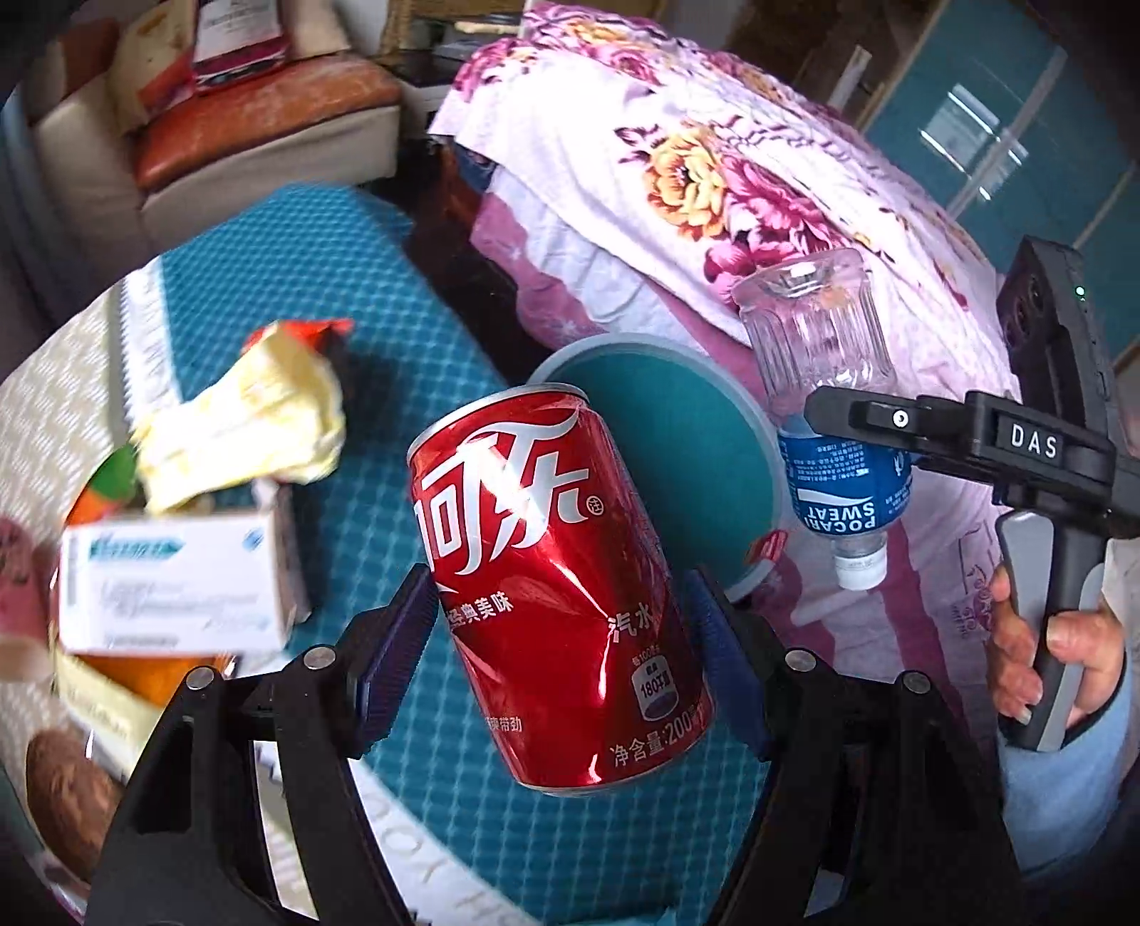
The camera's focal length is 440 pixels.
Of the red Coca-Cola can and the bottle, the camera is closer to the red Coca-Cola can.
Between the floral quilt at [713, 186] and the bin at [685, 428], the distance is 0.253 m.
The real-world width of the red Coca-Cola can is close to 0.054 m.
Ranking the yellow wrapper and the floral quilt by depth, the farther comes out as the floral quilt.
